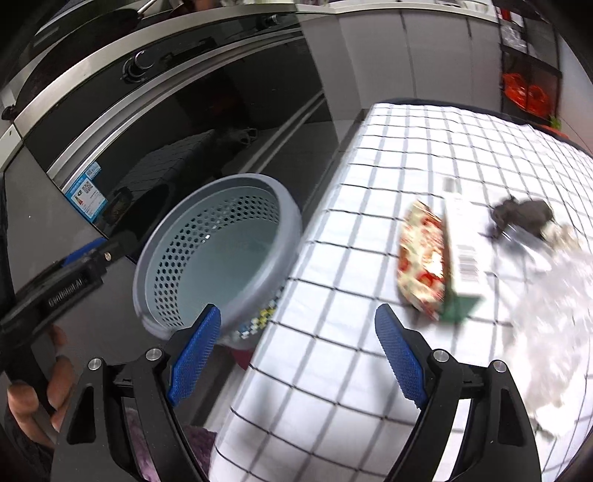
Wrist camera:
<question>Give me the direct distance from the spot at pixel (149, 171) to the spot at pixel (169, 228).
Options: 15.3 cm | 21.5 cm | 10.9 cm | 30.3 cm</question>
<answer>10.9 cm</answer>
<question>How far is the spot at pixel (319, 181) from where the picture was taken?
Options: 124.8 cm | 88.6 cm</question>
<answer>88.6 cm</answer>
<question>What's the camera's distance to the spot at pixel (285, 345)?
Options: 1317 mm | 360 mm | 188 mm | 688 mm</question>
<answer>188 mm</answer>
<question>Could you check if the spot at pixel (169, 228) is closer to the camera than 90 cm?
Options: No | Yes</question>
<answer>Yes</answer>
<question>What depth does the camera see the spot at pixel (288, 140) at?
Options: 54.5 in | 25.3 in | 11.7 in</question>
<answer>25.3 in</answer>
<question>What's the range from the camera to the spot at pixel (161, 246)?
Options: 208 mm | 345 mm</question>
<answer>345 mm</answer>
